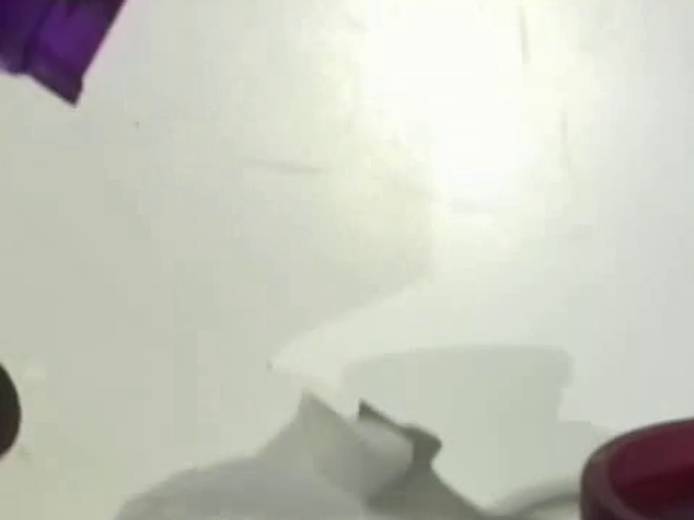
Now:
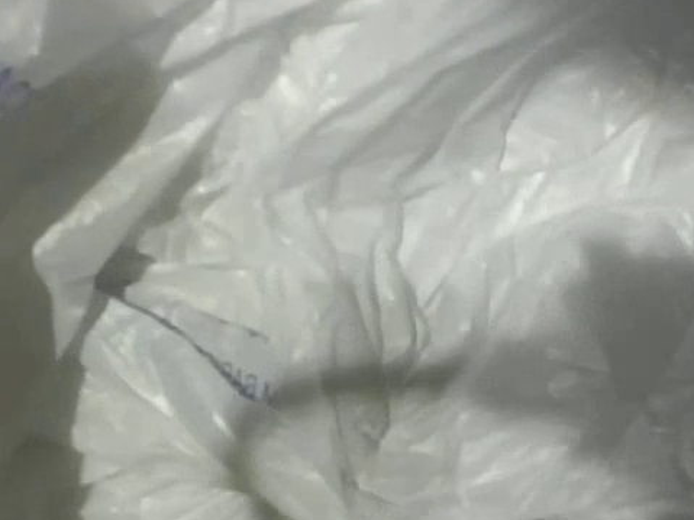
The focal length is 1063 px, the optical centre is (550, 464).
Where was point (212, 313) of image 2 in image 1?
out of view
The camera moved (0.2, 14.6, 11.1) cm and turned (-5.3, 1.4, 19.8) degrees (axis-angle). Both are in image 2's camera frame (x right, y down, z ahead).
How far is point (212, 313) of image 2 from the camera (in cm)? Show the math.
Same point in image 1: out of view, so can't triangulate
Estimated depth: about 20.6 cm
